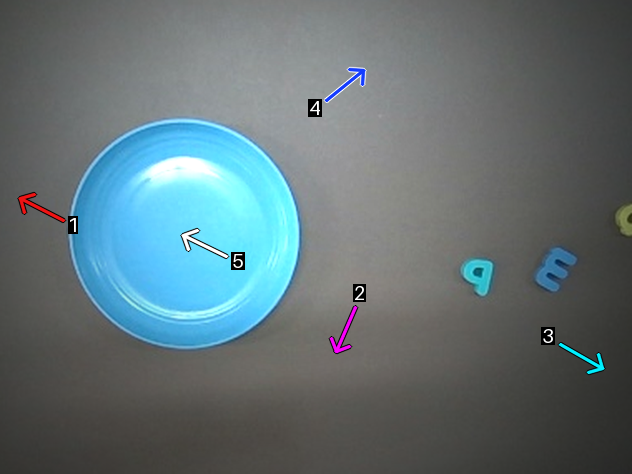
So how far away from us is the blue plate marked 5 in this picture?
Around 56 cm

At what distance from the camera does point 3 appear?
Around 62 cm

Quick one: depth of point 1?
Around 55 cm

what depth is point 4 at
Around 57 cm

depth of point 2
Around 59 cm

